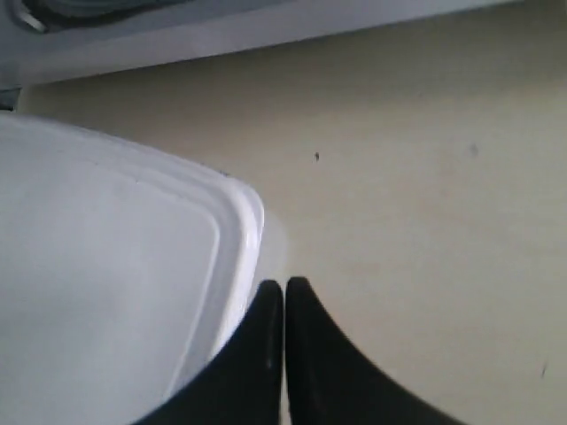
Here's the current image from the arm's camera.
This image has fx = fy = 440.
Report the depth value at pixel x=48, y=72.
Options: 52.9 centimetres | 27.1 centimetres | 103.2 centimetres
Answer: 27.1 centimetres
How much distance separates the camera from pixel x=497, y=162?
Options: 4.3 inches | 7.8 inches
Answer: 7.8 inches
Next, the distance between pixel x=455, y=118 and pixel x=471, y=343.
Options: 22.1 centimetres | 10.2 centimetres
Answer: 10.2 centimetres
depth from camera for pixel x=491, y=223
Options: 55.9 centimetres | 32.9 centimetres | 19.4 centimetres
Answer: 19.4 centimetres
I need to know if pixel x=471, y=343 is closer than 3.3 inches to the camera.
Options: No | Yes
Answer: No
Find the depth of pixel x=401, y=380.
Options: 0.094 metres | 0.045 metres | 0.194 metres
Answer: 0.194 metres
